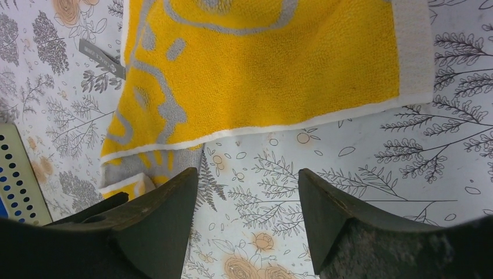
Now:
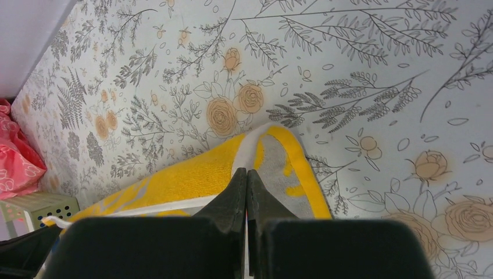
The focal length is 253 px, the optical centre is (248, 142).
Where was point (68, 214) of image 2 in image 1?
[4, 148]
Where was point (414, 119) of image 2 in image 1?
out of view
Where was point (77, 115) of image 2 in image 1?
out of view
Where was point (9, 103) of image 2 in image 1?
out of view
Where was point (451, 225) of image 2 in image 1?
out of view
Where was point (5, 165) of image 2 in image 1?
out of view
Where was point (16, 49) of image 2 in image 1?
out of view
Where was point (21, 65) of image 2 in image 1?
out of view
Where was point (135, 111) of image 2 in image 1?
out of view
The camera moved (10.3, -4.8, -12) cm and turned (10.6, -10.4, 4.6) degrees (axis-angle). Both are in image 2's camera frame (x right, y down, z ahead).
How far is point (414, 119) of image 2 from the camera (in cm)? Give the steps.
Match in image 1: out of view, so can't triangulate
Depth by eye: about 15.7 cm
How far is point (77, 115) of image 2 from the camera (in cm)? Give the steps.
Match in image 1: out of view, so can't triangulate
Depth by eye: about 45.1 cm
